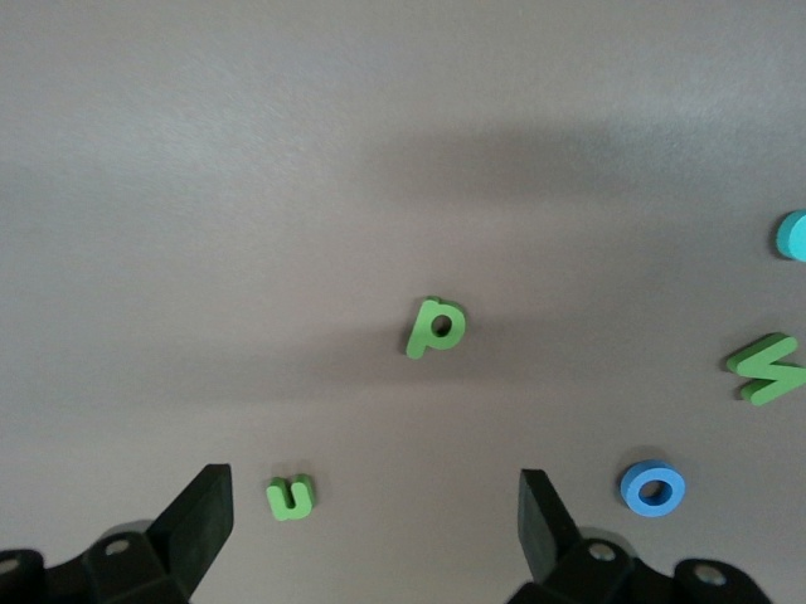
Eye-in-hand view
If I'm looking through this camera, how far away is the small green letter located at x=290, y=497?
1: 282 mm 2: 99 mm 3: 167 mm
1
Ignore everything else; how wide is the small green letter located at x=290, y=497?
1: 15 mm 2: 27 mm
2
